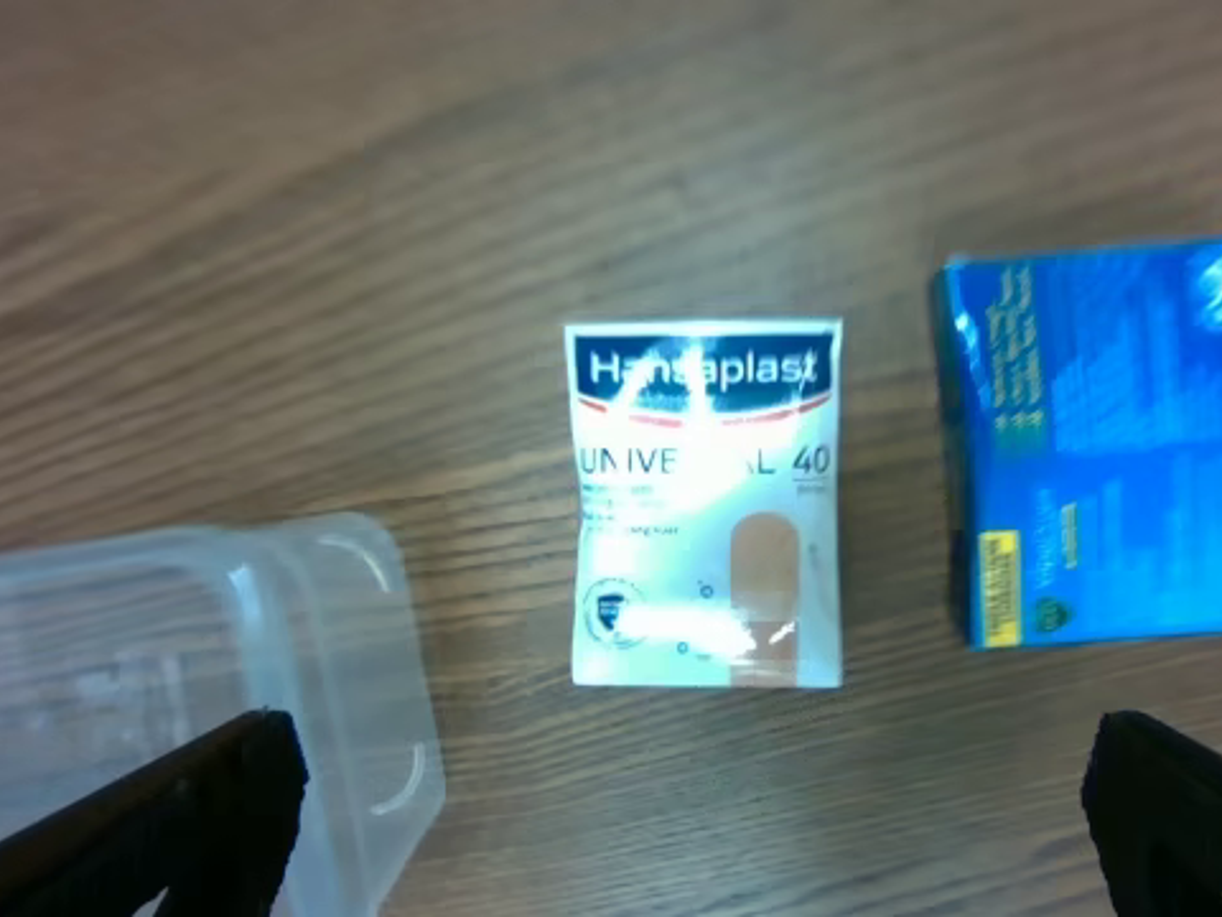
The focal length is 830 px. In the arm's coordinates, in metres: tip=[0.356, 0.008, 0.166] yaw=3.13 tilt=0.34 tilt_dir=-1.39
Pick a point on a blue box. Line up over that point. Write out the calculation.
Blue box: at (1088, 340)
Going straight down, the gripper lands at: (717, 529)
Offset right in the image ≈ 0.102 m
Offset up in the image ≈ 0.055 m
Image right, in the arm's axes = (cos(yaw), sin(yaw)) = (cos(3.13), sin(3.13)) = (-1.000, 0.012)
Image up, in the arm's axes = (-sin(yaw), cos(yaw)) = (-0.012, -1.000)
Move = offset right · image right + offset up · image up = 0.102 · (-1.000, 0.012) + 0.055 · (-0.012, -1.000) = (-0.103, -0.054) m
Goal = tip + move = (0.356, 0.008) + (-0.103, -0.054) = (0.253, -0.046) m
Distance to move = √((-0.103)² + (-0.054)²) = 0.116 m
Lined up before moving (within 0.02 m)? 0.116 ≥ 0.02, so no
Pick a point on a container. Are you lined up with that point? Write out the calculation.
Container: at (75, 653)
Going straight down, the gripper lands at: (717, 529)
Offset right in the image ≈ -0.232 m
Offset up in the image ≈ -0.058 m
Image right, in the arm's axes = (cos(yaw), sin(yaw)) = (cos(3.13), sin(3.13)) = (-1.000, 0.012)
Image up, in the arm's axes = (-sin(yaw), cos(yaw)) = (-0.012, -1.000)
Move = offset right · image right + offset up · image up = -0.232 · (-1.000, 0.012) + (-0.058) · (-0.012, -1.000) = (0.233, 0.055) m
Goal = tip + move = (0.356, 0.008) + (0.233, 0.055) = (0.589, 0.063) m
Distance to move = √(0.233² + 0.055²) = 0.239 m
Lined up (within 0.02 m)? 0.239 ≥ 0.02, so no
